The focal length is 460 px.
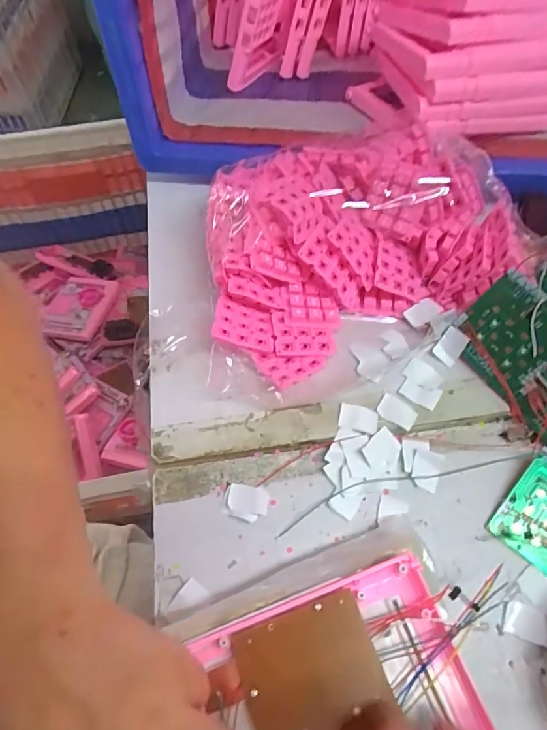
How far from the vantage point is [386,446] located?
1.136 feet

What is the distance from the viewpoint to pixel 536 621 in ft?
0.962

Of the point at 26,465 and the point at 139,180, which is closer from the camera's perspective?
the point at 26,465

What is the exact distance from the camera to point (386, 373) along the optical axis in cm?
37.4

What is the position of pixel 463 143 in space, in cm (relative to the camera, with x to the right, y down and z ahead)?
(17.4, -20.3, 42.2)

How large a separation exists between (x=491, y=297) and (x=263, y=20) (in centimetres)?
40.4

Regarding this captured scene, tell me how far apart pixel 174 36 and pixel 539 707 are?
2.134ft

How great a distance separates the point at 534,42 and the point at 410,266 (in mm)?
236

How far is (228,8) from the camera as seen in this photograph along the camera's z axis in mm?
602

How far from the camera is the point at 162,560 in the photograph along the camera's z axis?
1.030 feet

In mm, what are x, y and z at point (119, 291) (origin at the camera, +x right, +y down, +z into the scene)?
(-340, -162, 1016)

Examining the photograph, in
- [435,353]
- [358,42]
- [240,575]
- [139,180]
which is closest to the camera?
[240,575]

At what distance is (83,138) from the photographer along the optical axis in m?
0.994

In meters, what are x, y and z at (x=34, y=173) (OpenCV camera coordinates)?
(-0.543, -0.434, 1.043)

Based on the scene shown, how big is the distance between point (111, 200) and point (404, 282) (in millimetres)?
955

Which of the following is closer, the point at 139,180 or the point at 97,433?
the point at 97,433

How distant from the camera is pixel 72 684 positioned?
200mm

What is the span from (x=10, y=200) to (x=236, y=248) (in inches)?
38.75

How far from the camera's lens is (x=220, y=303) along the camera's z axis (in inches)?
15.05

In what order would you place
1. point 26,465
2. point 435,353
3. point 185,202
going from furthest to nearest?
point 185,202
point 435,353
point 26,465

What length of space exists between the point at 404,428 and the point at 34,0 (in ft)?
5.942

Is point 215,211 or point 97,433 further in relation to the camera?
point 97,433

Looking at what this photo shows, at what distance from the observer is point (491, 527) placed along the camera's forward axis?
12.75 inches
